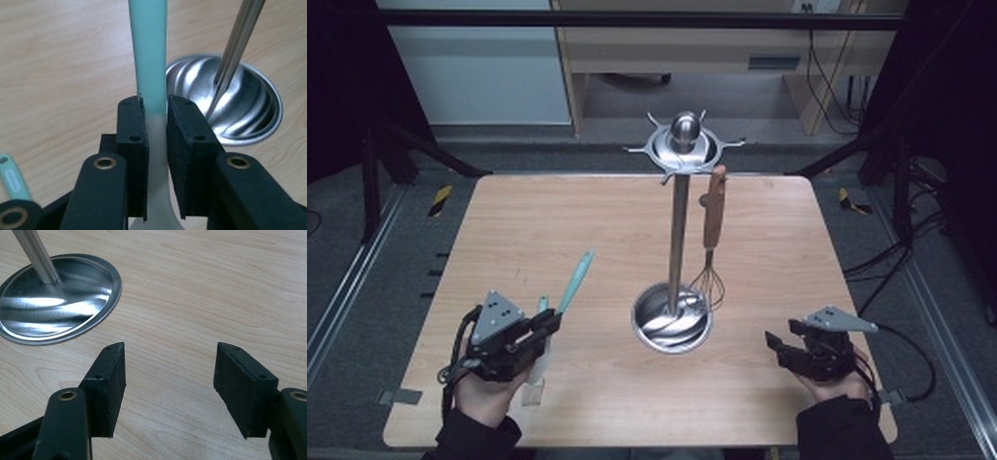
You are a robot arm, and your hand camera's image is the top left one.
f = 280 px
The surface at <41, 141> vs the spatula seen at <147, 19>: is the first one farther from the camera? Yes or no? yes
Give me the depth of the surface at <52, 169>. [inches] roughly 10.0 inches
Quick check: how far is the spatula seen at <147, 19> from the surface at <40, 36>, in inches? roughly 13.0 inches
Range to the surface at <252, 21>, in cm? roughly 25.6 centimetres
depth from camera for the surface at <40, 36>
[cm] roughly 37.6 centimetres
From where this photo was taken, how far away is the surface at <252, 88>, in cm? roughly 34.3 centimetres
